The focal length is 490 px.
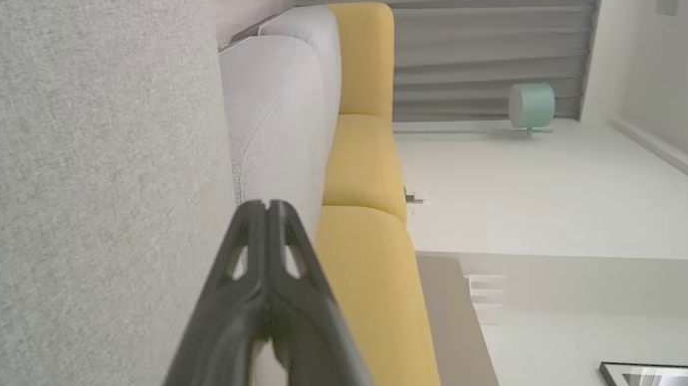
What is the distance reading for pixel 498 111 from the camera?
3877 millimetres

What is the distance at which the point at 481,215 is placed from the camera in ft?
8.02

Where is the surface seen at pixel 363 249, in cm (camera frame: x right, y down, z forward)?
(5.6, 17.3, 153.9)

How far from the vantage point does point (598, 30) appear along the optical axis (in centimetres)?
354.1

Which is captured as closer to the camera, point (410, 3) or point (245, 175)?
point (245, 175)

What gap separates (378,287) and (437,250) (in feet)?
2.71

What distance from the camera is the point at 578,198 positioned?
2.62 m

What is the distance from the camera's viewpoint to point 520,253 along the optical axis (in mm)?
2119

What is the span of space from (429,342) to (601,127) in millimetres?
3019

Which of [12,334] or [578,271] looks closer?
[12,334]

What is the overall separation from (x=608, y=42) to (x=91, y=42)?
4.00 m

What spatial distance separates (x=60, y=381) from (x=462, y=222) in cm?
228.5

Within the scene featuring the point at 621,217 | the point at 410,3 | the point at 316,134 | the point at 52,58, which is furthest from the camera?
the point at 410,3

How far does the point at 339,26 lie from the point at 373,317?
1.99 m

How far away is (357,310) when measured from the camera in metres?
1.24

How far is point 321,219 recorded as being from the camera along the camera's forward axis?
1714 mm

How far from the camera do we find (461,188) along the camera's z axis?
273.5 cm

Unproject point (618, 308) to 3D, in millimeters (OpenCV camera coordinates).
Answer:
(1121, 478, 2198)

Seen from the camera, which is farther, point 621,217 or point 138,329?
point 621,217

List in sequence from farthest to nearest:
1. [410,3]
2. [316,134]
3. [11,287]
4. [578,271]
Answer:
[410,3] → [578,271] → [316,134] → [11,287]

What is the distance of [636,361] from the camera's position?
76.32 inches

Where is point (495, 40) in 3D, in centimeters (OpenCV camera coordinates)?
(105.9, -109.0, 363.4)

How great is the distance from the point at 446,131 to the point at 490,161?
0.62 m
